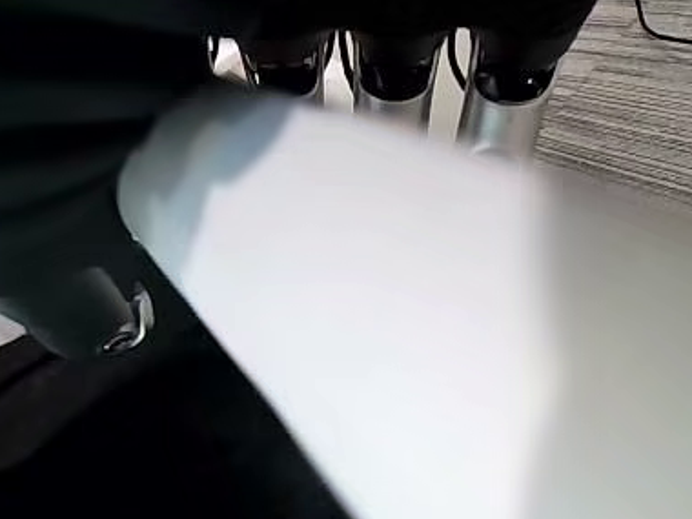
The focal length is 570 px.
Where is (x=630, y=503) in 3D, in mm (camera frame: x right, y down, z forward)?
(30, 25, 57)

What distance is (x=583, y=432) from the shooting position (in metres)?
0.062

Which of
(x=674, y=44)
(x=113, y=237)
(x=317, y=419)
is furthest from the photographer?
(x=674, y=44)

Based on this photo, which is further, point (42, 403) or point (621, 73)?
point (621, 73)

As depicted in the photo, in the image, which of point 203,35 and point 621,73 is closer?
point 203,35

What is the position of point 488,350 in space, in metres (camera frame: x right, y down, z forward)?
(0.014, 0.009, 0.056)

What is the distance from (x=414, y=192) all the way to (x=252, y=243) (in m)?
0.019

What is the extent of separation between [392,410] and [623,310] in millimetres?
30

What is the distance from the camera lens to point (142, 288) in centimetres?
9.5

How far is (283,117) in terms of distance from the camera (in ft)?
0.226

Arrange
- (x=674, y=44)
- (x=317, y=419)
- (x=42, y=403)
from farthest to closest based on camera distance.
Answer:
(x=674, y=44) → (x=42, y=403) → (x=317, y=419)

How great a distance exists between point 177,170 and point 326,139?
0.79 inches

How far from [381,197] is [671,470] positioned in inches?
1.65

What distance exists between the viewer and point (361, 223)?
0.062m

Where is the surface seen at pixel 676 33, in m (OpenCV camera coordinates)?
(0.412, -0.278, 0.758)

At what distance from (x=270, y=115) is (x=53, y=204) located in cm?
2.8

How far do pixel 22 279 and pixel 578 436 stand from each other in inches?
2.79

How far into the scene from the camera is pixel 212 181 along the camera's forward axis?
0.071 metres

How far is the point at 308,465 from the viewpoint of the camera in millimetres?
135

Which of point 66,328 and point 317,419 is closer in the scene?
point 317,419

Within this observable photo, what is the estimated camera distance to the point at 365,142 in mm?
64

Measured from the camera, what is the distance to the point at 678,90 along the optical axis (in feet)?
2.331

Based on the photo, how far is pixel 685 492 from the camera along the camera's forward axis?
0.057m
